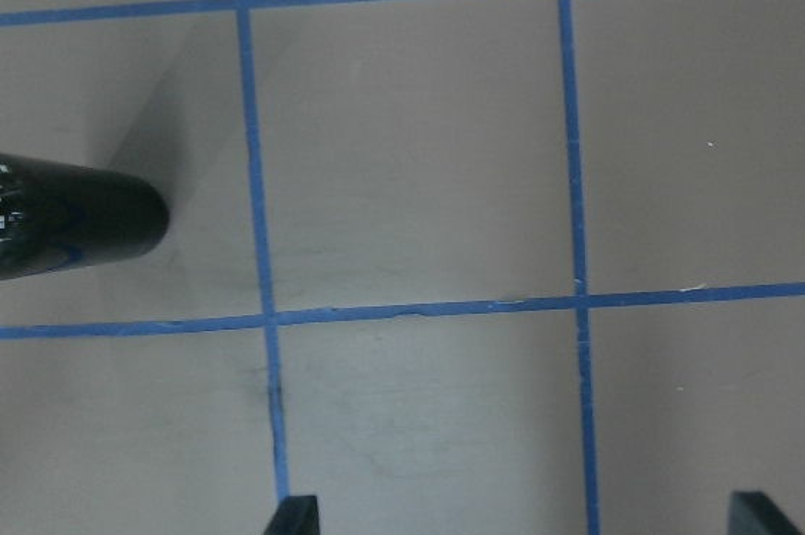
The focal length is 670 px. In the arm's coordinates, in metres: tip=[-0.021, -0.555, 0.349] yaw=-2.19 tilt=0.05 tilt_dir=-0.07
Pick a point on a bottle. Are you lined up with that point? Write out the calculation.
Bottle: pixel (68, 216)
Spot straight below the gripper: (495, 313)
Offset right in the picture ≈ -0.245 m
Offset up in the picture ≈ 0.075 m
Picture right, in the arm's axes = (cos(yaw), sin(yaw)) = (cos(-2.19), sin(-2.19)) = (-0.580, -0.814)
Picture up, in the arm's axes = (-sin(yaw), cos(yaw)) = (0.814, -0.580)
Move = offset right × picture right + offset up × picture up = -0.245 × (-0.580, -0.814) + 0.075 × (0.814, -0.580) = (0.203, 0.156) m
Target = tip + move = (-0.021, -0.555) + (0.203, 0.156) = (0.182, -0.399) m
Distance to move = √(0.203² + 0.156²) = 0.256 m
Lined up (within 0.02 m)? 0.256 ≥ 0.02, so no
